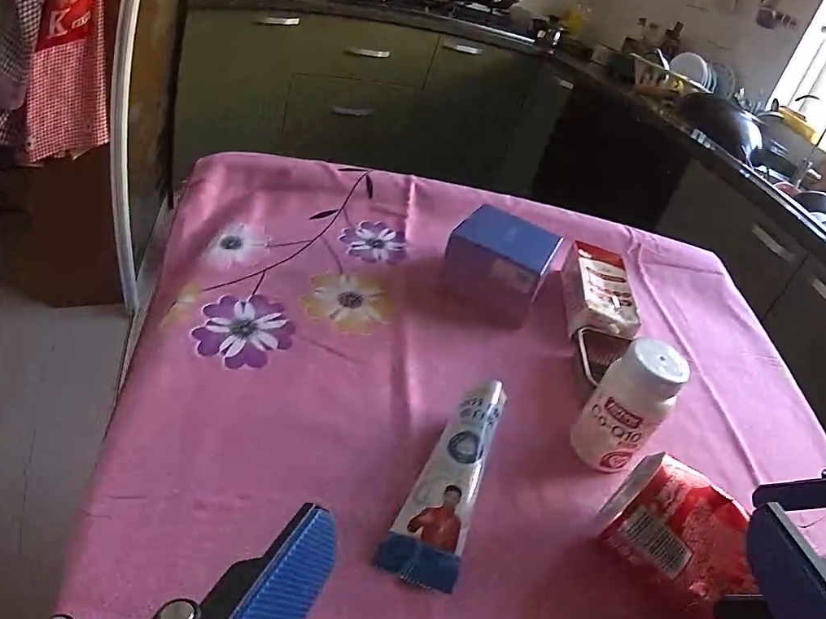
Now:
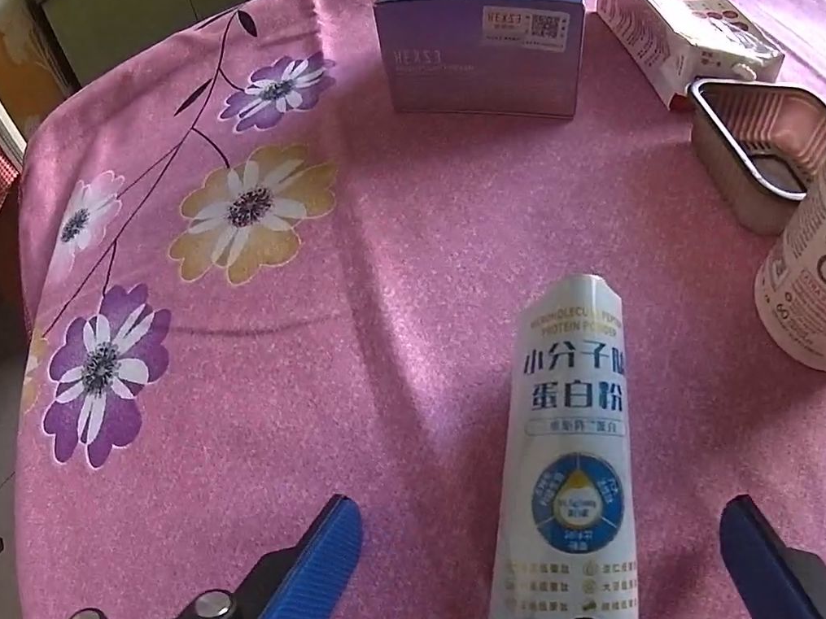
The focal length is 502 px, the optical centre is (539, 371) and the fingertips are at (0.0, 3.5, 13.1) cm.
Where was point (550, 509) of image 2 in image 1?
[456, 446]
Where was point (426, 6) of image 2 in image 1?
[472, 246]
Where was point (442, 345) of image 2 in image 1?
[426, 396]
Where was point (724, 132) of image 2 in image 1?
[583, 354]
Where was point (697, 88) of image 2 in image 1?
[582, 330]
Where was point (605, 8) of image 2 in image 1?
[564, 271]
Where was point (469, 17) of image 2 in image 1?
[488, 260]
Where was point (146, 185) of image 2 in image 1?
[287, 252]
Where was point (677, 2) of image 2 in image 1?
[599, 281]
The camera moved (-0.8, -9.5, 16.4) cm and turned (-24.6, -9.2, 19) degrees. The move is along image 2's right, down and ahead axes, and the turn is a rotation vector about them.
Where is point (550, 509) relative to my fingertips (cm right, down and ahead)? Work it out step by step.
Same point in image 1: (456, 446)
Lens distortion: small
Corrected for the turn = (456, 446) rotated by (24.6, 9.2, -19) degrees = (529, 240)
Disparity in y = 240 - 509 = -269 px
Pixels from centre = 240 - 371 = -131 px
Depth = (focal length * move down - pixels from centre * move ahead) / disparity = (502 * (-9.5) - (-131) * 16.4) / (-269) = (-4769 - (-2148.4)) / (-269) = -2620.6 / (-269) = 9.7 cm
Right of the camera = (x - centre x) * depth / focal length = (550 - 539) * 9.7 / 502 = 0.2 cm
Down from the camera = (y - centre y) * depth / focal length = (509 - 371) * 9.7 / 502 = 2.7 cm
From the fingertips = (right, down, depth) - fingertips = (0.2, 2.7, 9.7) - (0.0, 3.5, 13.1) = (0.2, -0.8, -3.4) cm
Between the fingers? maybe
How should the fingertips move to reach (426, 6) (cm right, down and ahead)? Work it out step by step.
Same point in image 1: (472, 246)
Lens distortion: too large to triangulate
Depth by eye ~ 14.1 cm
Right of the camera ~ -4.0 cm
Down from the camera ~ -13.0 cm
From the fingertips = (right, down, depth) - fingertips = (-4.0, -13.0, 14.1) - (0.0, 3.5, 13.1) = (-4.0, -16.5, 1.0) cm
Between the fingers? no
